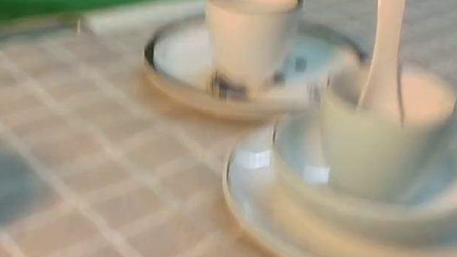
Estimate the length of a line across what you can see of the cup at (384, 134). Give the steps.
True size ≈ 6.9 cm
Edges: (321, 134), (449, 134)
Size in the image = 449 - 321 = 128 px
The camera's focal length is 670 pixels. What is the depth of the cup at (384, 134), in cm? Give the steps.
Depth = focal length * true size / size in the image = 670 * 6.9 / 128 = 36.1 cm
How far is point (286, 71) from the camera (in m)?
0.580
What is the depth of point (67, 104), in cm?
50.3
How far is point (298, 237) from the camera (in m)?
0.377
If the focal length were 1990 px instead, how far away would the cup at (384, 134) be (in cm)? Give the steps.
Depth = focal length * true size / size in the image = 1990 * 6.9 / 128 = 107.3 cm
